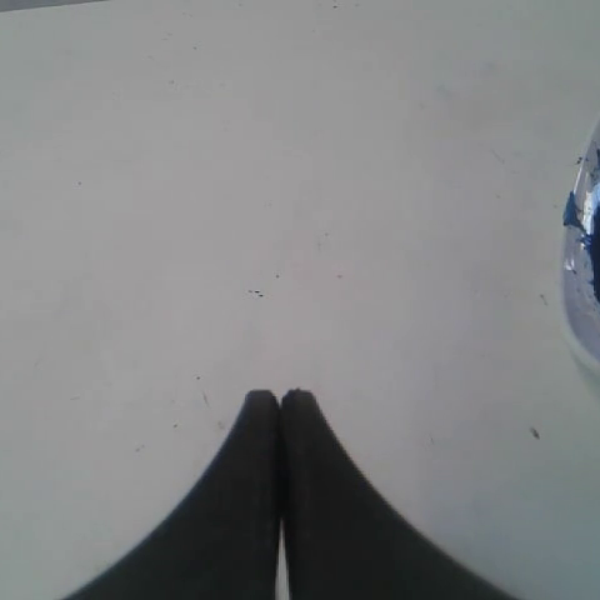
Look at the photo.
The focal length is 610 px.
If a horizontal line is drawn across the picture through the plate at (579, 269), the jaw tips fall below it.
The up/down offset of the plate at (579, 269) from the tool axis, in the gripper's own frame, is 33 mm down.
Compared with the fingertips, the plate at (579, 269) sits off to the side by 149 mm to the right.
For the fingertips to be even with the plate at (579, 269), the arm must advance 184 mm.
